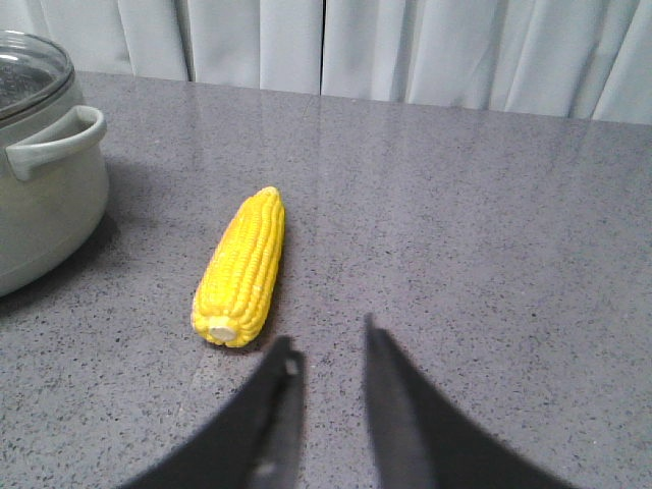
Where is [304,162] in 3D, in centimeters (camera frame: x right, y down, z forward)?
(-2.1, -8.0, 57.3)

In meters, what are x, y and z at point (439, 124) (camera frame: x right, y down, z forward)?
(0.158, -0.146, 0.679)

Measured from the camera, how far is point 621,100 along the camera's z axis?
2.267 ft

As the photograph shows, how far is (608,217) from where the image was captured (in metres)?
0.510

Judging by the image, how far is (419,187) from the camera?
1.769ft

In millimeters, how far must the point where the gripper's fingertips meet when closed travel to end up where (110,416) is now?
240

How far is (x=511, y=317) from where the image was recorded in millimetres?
387

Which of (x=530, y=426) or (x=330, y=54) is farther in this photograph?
(x=330, y=54)

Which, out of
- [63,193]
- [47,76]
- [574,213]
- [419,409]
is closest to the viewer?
[419,409]

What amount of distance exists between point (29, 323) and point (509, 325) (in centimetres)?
34.9

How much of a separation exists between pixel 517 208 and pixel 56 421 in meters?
0.438

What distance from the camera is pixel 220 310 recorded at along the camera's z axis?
0.324 metres

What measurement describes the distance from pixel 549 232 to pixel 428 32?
1.066ft

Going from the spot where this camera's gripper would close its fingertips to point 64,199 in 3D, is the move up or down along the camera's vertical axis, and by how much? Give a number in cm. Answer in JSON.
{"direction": "up", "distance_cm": 5.6}

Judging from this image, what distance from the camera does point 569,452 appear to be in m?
0.299

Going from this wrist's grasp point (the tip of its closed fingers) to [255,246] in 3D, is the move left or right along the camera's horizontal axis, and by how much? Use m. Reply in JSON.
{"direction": "left", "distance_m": 0.053}

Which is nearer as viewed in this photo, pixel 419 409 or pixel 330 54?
pixel 419 409

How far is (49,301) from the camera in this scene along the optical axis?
37.6cm

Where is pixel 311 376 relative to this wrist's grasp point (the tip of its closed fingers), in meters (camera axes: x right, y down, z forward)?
(-0.011, 0.063, 0.217)

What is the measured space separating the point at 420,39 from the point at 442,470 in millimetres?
672

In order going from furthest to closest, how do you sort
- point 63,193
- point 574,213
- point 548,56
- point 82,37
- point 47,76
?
point 82,37 > point 548,56 > point 574,213 > point 47,76 > point 63,193

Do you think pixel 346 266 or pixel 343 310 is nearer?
pixel 343 310

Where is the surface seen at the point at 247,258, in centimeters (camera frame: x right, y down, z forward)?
(-5.4, 1.8, 35.7)

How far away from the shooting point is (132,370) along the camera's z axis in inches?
13.00

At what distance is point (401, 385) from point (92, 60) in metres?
0.805

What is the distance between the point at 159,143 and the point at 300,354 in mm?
355

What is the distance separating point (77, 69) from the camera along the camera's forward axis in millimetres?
771
